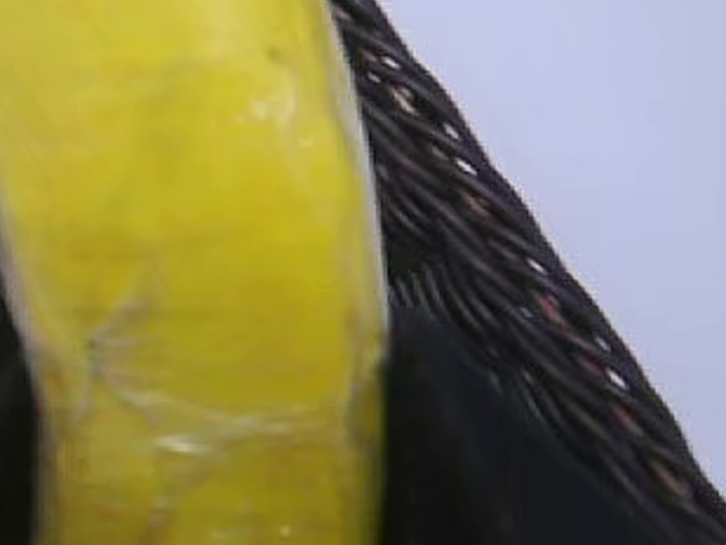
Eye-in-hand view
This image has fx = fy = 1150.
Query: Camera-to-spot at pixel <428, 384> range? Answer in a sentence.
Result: I'd estimate 10.4 cm.
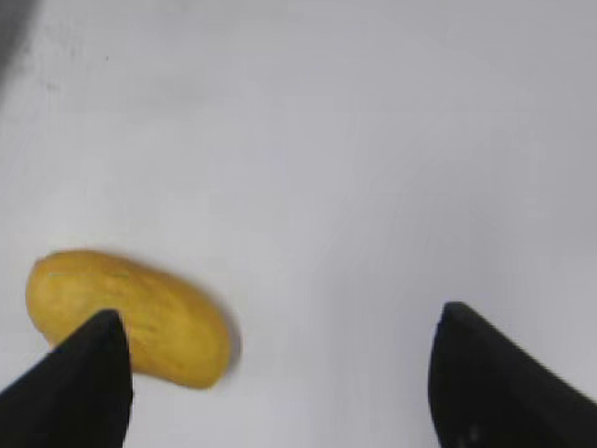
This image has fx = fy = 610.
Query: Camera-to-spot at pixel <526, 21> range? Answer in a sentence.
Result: I'd estimate 39.3 cm.
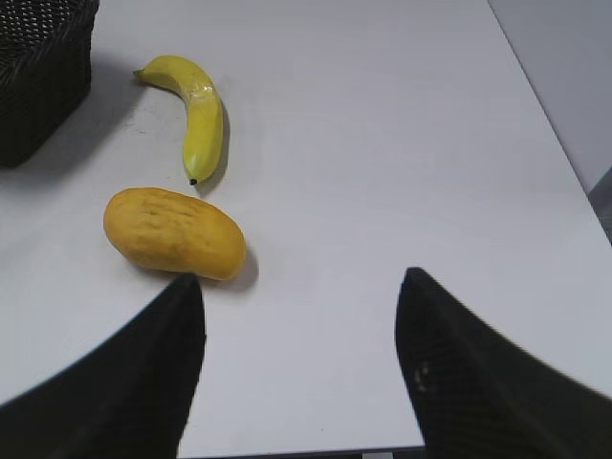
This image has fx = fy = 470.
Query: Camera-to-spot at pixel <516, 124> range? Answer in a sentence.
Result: I'd estimate 46.8 cm.
